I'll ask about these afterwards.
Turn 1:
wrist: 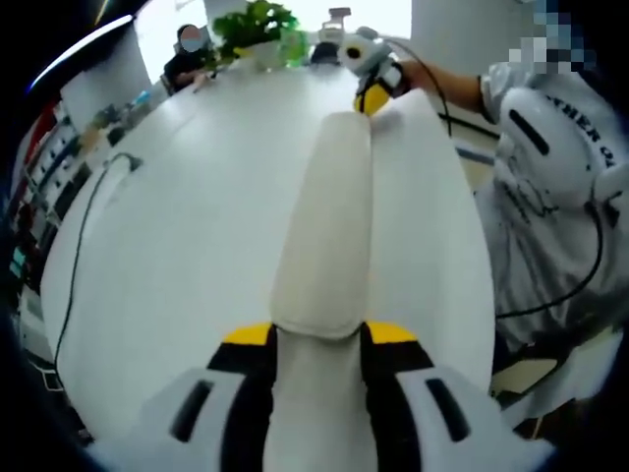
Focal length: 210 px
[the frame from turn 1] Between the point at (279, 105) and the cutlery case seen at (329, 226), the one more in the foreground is the cutlery case seen at (329, 226).
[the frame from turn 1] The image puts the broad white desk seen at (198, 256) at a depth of 166 mm.
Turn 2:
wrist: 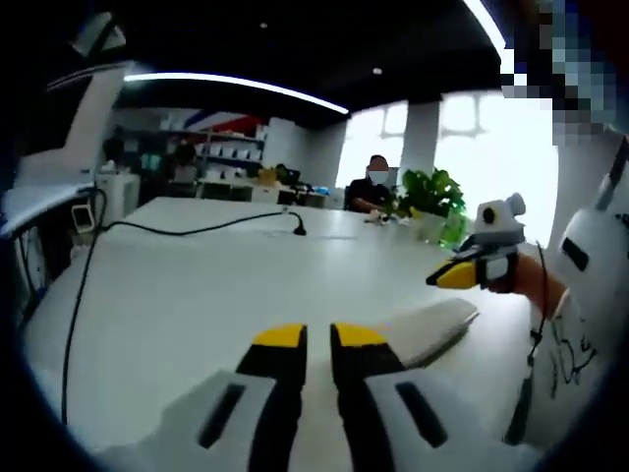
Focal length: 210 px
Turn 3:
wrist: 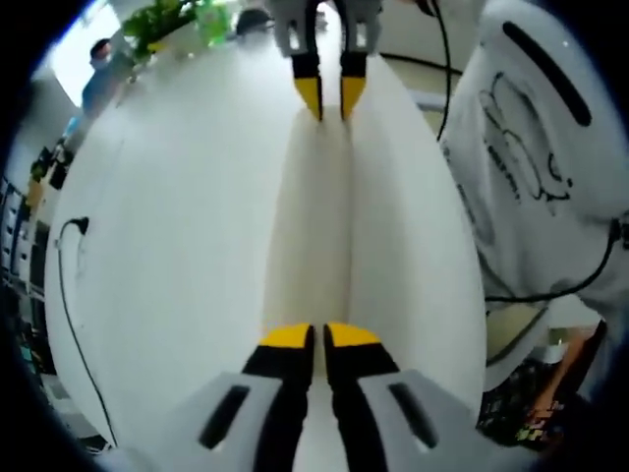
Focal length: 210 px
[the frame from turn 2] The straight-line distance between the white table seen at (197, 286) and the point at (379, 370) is 246 mm.
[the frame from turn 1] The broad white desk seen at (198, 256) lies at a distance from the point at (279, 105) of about 319 mm.
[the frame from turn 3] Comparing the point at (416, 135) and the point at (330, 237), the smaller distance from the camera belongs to the point at (330, 237).
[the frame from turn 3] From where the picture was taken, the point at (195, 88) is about 272 mm away.
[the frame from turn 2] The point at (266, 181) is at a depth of 2893 mm.
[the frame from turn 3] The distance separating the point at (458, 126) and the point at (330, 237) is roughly 215 mm.
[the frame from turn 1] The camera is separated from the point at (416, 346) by 79 mm.
